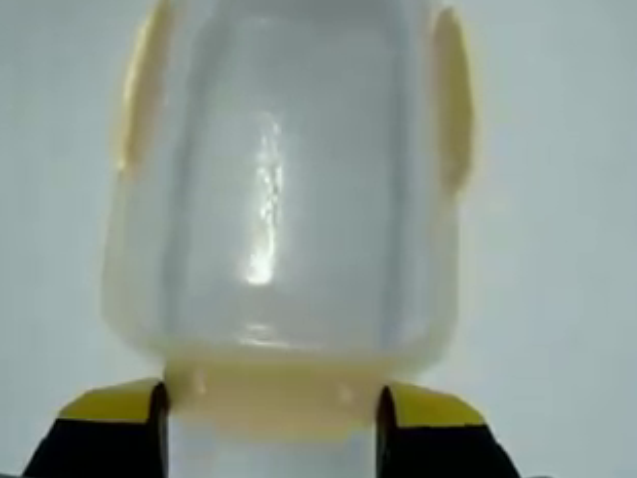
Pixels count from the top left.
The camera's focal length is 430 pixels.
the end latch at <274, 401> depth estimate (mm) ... 122
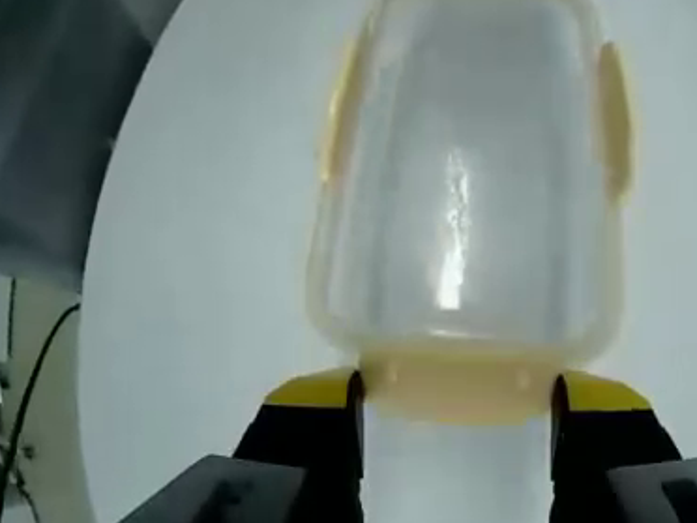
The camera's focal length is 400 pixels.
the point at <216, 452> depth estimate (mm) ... 242
